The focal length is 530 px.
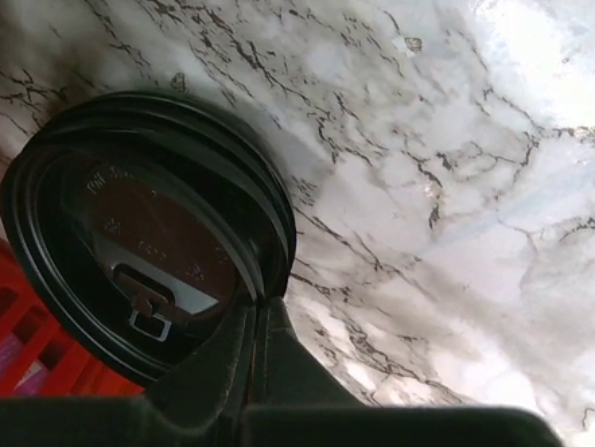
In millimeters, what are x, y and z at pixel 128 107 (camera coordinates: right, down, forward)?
(-47, -32, 147)

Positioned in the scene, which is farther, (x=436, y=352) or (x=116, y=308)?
(x=436, y=352)

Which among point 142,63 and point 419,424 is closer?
point 419,424

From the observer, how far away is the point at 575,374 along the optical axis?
0.689 feet

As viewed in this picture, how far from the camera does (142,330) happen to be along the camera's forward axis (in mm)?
181

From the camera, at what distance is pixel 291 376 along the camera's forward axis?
87 mm

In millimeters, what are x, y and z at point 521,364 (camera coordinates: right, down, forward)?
(91, 57, 212)

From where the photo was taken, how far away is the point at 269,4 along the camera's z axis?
0.465 feet

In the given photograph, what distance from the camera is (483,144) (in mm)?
155

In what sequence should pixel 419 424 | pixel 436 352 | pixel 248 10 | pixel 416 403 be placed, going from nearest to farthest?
pixel 419 424 < pixel 248 10 < pixel 436 352 < pixel 416 403

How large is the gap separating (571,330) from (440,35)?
0.123 metres

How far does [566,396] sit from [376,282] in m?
0.099

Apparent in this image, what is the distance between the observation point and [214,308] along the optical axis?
6.65 inches

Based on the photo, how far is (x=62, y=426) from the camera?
32 millimetres

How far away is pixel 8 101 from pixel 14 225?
4.7 centimetres

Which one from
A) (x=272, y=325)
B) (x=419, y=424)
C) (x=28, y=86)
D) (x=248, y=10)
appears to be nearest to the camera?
(x=419, y=424)

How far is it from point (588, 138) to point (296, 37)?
85mm

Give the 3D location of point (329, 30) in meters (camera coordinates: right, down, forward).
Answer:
(0.008, -0.052, 0.143)

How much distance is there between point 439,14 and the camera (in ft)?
0.443

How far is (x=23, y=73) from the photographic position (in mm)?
171

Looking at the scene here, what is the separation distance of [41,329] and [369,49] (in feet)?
0.559

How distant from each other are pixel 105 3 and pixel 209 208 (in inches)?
2.67

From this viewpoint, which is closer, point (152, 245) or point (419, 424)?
point (419, 424)
